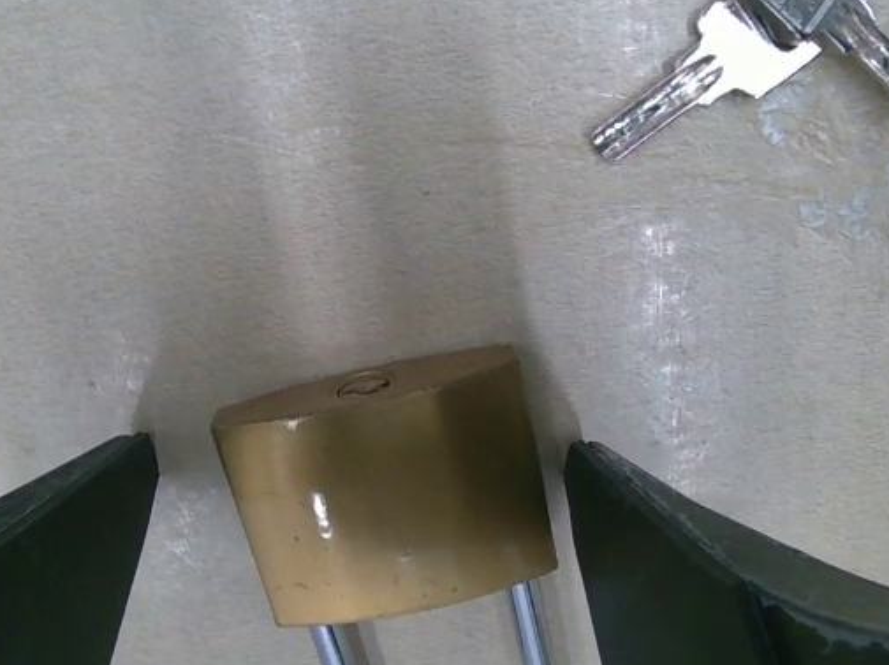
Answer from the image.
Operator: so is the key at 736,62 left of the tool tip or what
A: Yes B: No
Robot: B
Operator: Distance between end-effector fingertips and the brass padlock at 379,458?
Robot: 1.6 centimeters
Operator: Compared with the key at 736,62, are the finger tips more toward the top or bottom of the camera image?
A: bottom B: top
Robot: A
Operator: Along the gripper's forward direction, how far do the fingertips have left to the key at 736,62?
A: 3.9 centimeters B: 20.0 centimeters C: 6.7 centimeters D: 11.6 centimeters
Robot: A
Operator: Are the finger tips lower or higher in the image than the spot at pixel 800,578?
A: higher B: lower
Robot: A
